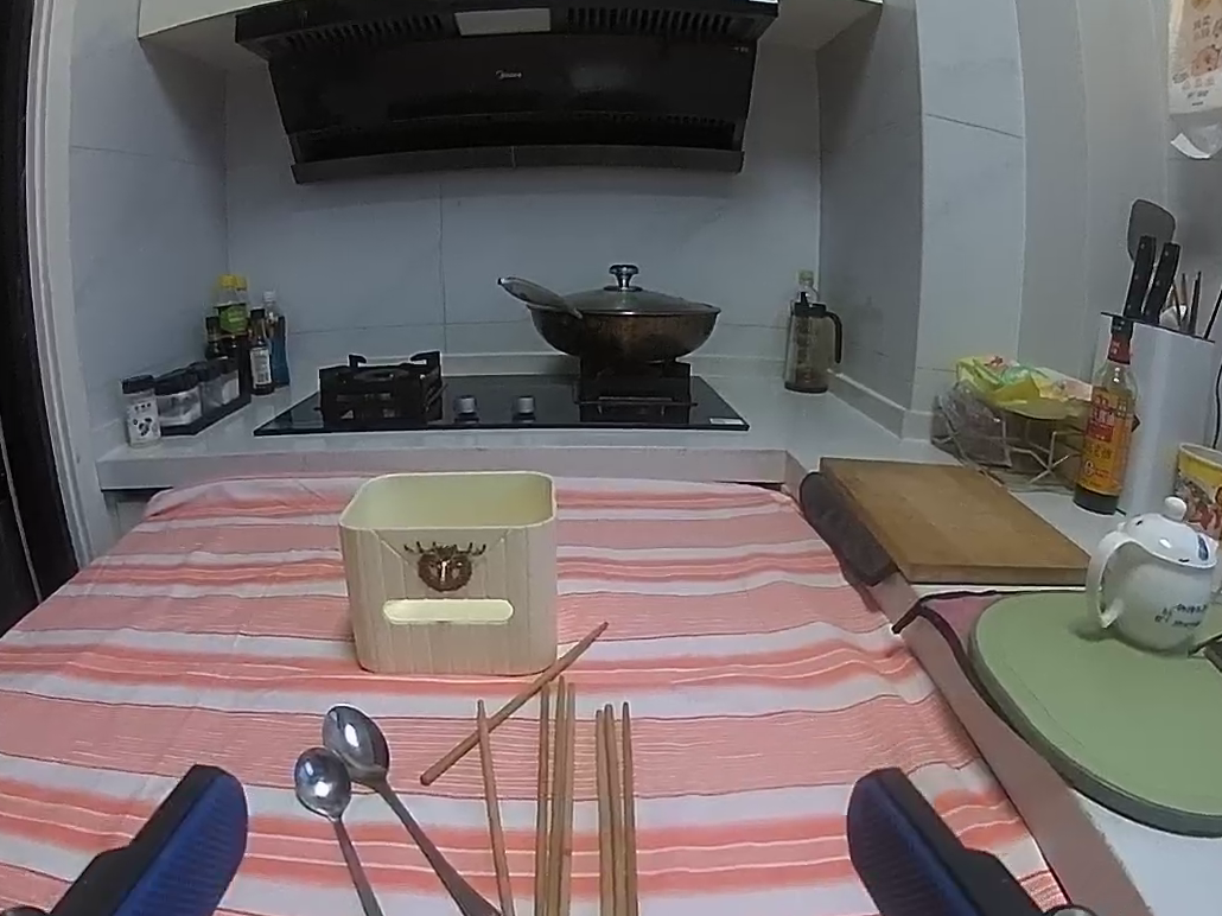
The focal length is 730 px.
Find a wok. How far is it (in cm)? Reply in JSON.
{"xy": [618, 324], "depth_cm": 105.7}
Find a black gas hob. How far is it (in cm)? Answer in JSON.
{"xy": [408, 394], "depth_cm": 118.8}
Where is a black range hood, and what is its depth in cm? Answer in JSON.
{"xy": [473, 68], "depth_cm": 108.4}
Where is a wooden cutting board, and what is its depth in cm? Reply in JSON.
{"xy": [948, 522], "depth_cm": 63.3}
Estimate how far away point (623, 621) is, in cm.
63.3
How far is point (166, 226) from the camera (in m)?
1.11
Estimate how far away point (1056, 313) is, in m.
0.83
